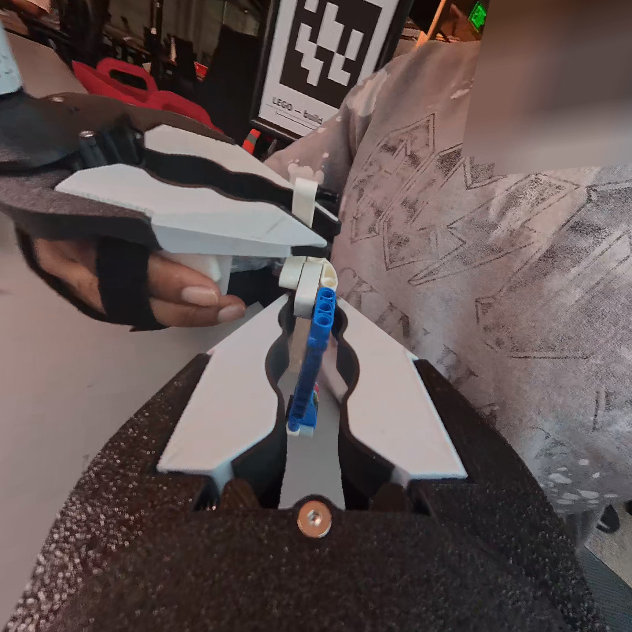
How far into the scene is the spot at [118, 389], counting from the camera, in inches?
About 8.3 inches.

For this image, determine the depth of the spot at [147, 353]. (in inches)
About 9.6 inches.

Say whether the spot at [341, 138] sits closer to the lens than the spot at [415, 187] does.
No.

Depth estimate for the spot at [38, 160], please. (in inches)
About 4.6 inches.

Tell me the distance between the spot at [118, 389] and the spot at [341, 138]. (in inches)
About 12.7 inches.

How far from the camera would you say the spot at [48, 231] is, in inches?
About 4.3 inches.

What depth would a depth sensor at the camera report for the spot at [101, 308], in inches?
About 5.5 inches.

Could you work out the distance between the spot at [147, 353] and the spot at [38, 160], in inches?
About 6.4 inches.

